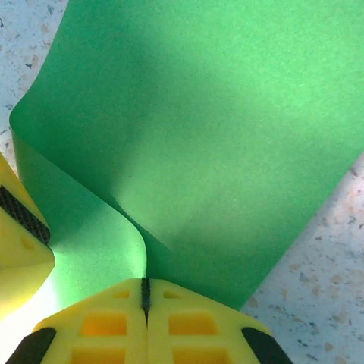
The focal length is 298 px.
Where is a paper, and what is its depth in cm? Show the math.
Pixel: (218, 114)
Edges: (36, 154), (359, 154)
Span in pixels = 359 − 36 = 323 px
Actual span ≈ 9.8 cm
Depth = focal length × actual span / span in pixels = 298 × 9.8 / 323 = 9.0 cm
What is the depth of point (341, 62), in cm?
7.3
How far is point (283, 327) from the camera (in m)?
0.081
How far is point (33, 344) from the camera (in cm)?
5.7
